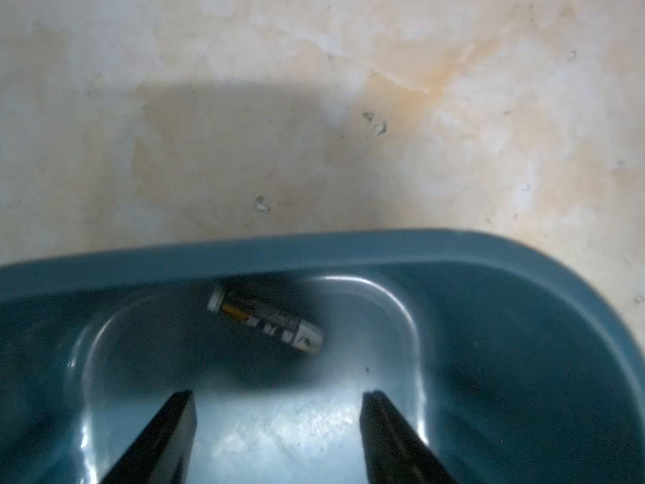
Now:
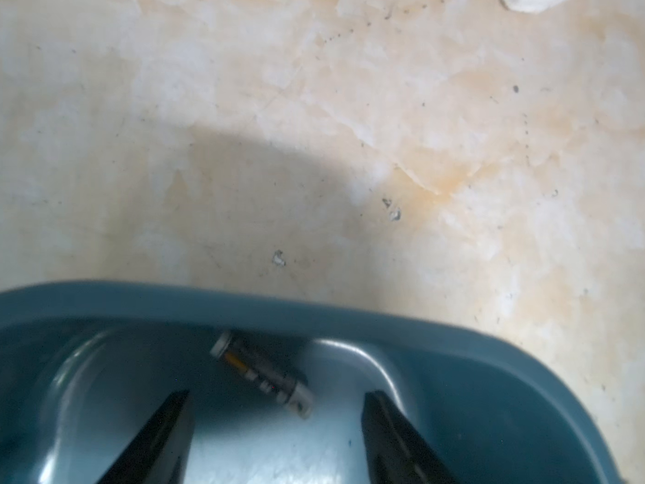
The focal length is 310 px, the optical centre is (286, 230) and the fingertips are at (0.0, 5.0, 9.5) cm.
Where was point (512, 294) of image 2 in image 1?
[529, 185]
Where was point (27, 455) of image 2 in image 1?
[64, 431]
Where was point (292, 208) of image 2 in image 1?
[265, 148]
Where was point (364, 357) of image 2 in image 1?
[368, 284]
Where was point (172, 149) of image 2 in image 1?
[126, 116]
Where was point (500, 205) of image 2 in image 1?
[504, 86]
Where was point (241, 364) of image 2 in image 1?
[241, 313]
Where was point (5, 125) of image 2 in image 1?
out of view
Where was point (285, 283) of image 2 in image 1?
[272, 228]
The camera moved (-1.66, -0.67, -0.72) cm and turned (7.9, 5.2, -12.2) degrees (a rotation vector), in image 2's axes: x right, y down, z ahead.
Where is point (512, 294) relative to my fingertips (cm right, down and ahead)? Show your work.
Match in image 1: (529, 185)
Lens distortion: small
With the camera's turn undone = (529, 185) rotated by (-7.9, -5.2, 12.2) degrees = (486, 275)
Disparity in x = 486 − 512 = -26 px
Pixels from centre = 486 − 286 = 200 px
Depth = (focal length × move right − pixels from centre × move ahead) ÷ disparity = (310 × (-1.66) − 200 × (-0.72)) ÷ (-26) = (-514.6 − (-144)) ÷ (-26) = -370.6 ÷ (-26) = 14.3 cm
Right of the camera ≈ 10.5 cm
Down from the camera ≈ 2.8 cm
Offset = (right, down, depth) − fingertips = (10.5, 2.8, 14.3) − (0.0, 5.0, 9.5) = (10.5, -2.2, 4.8) cm
Between the fingers? no
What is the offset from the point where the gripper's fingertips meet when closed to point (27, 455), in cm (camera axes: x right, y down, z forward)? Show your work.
Match in image 1: (64, 431)
Lens distortion: small
With the camera's turn undone = (64, 431) rotated by (-7.9, -5.2, 12.2) degrees = (-59, 452)
Disparity in x = -59 − 27 = -86 px
Pixels from centre = -59 − 286 = -345 px
Depth = (focal length × move right − pixels from centre × move ahead) ÷ disparity = (310 × (-1.66) − (-345) × (-0.72)) ÷ (-86) = (-514.6 − 248.4) ÷ (-86) = -763 ÷ (-86) = 8.9 cm
Right of the camera ≈ -7.5 cm
Down from the camera ≈ 6.1 cm
Offset = (right, down, depth) − fingertips = (-7.5, 6.1, 8.9) − (0.0, 5.0, 9.5) = (-7.5, 1.1, -0.6) cm
Between the fingers? no
